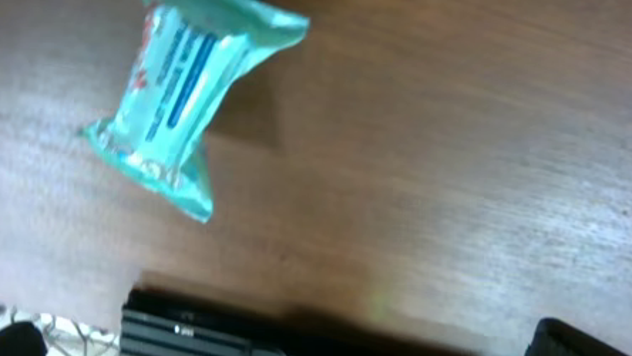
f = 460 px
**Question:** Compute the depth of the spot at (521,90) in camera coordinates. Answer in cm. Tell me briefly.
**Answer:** Along the camera's viewing axis, the spot at (521,90) is 25.2 centimetres out.

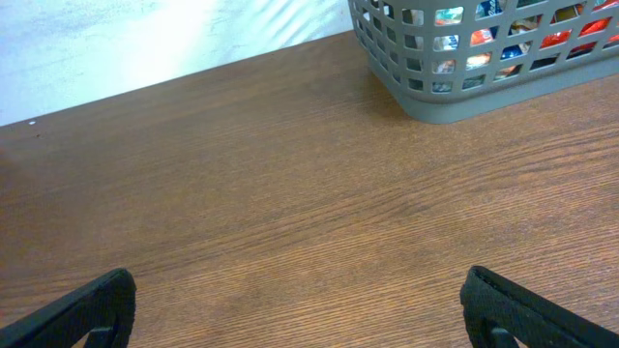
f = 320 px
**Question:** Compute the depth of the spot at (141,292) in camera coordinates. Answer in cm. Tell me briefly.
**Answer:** Along the camera's viewing axis, the spot at (141,292) is 26.7 centimetres out.

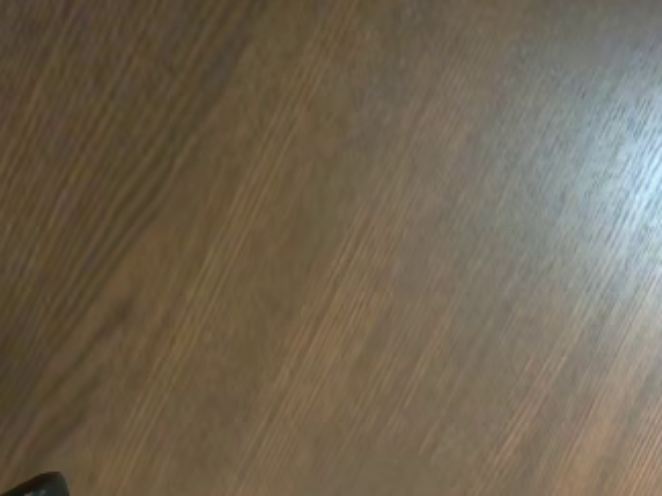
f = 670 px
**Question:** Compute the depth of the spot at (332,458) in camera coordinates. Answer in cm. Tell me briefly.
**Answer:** Along the camera's viewing axis, the spot at (332,458) is 30.6 centimetres out.

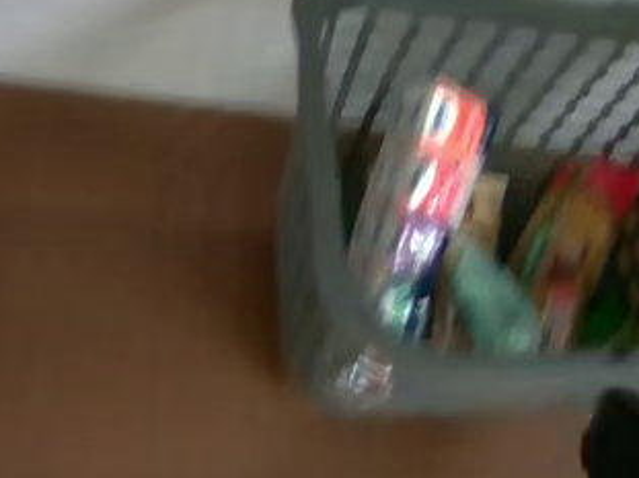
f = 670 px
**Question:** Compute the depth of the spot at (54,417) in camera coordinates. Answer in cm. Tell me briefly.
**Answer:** Along the camera's viewing axis, the spot at (54,417) is 53.2 centimetres out.

